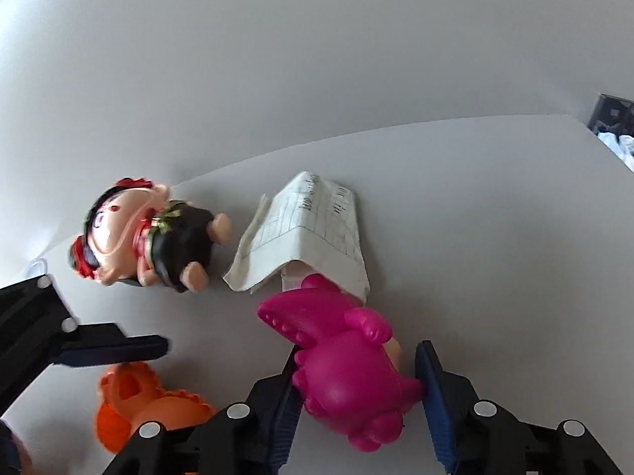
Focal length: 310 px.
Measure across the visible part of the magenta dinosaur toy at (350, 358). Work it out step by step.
Real size ≈ 3.6 cm
Opposite edges: (295, 388), (393, 336)
Size in the image = √((393 − 295)² + (388 − 336)²) = 111 px
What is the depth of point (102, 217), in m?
0.110
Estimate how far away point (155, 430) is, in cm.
6.3
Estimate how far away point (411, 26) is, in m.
0.152
